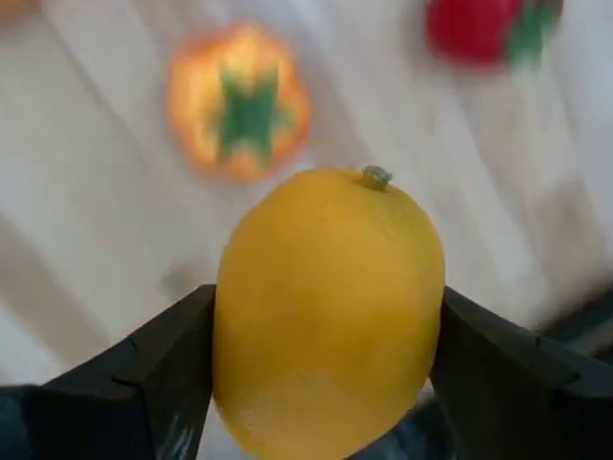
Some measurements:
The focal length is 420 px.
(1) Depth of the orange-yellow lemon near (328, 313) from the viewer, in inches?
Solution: 3.3
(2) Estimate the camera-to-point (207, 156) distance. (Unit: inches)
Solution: 8.4
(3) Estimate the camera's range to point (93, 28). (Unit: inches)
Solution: 8.9
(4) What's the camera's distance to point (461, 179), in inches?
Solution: 12.1
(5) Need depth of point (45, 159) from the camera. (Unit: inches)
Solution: 9.4
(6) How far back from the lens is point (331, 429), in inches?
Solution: 3.5
